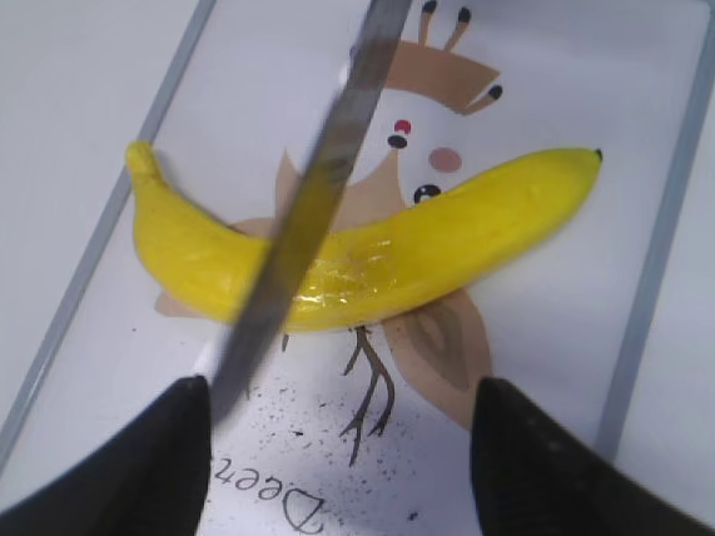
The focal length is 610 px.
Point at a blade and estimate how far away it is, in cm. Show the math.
Location: (314, 204)
Edge pixels: (297, 192), (336, 208)
Size in pixels = √((336 - 297)² + (208 - 192)²) = 42 px
Physical size ≈ 1.8 cm
Depth = focal length · physical size / size in pixels = 610 · 1.8 / 42 = 26.1 cm
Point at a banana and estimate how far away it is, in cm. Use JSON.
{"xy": [381, 269], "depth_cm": 21.3}
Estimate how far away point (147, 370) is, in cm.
24.9
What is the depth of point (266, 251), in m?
0.221
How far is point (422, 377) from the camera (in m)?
0.237
